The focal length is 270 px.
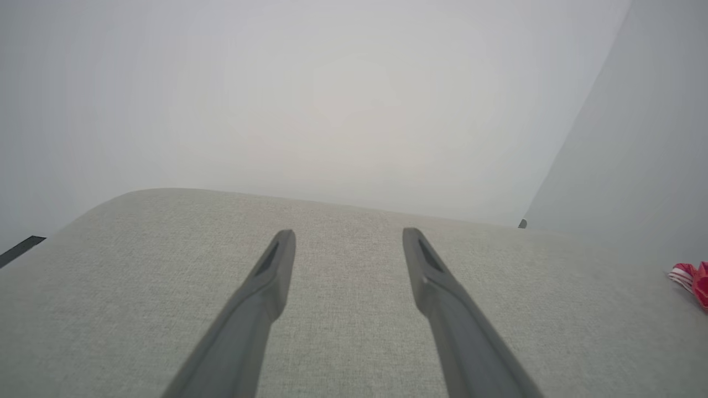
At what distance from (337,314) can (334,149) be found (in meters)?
0.443

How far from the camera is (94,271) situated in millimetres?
260

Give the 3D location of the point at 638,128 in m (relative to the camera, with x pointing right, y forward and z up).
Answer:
(0.552, 0.508, 0.122)

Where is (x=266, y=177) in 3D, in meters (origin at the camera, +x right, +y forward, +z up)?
(-0.211, 0.659, 0.034)

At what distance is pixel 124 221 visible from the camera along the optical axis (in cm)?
33.9

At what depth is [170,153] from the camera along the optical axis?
632 mm

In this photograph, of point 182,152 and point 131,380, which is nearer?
point 131,380

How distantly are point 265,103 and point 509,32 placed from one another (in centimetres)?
51.2

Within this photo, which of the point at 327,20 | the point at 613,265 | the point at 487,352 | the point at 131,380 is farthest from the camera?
the point at 327,20

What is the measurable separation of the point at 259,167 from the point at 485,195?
572 millimetres

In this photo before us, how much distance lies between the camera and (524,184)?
697 millimetres

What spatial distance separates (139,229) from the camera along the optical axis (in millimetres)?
327

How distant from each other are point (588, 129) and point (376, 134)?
47.3 cm

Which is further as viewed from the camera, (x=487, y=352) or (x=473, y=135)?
(x=473, y=135)

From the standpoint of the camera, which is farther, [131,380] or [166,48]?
[166,48]

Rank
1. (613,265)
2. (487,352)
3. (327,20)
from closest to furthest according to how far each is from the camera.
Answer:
(487,352) → (613,265) → (327,20)

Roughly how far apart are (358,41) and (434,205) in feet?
1.403

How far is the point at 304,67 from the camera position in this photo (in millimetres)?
553

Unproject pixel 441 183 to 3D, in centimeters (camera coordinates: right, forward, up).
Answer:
(21.8, 68.6, 2.0)

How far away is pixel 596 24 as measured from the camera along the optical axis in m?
0.520

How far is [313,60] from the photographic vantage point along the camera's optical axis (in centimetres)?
54.7

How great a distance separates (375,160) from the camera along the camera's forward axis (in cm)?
65.1

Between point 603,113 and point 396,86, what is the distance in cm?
44.6
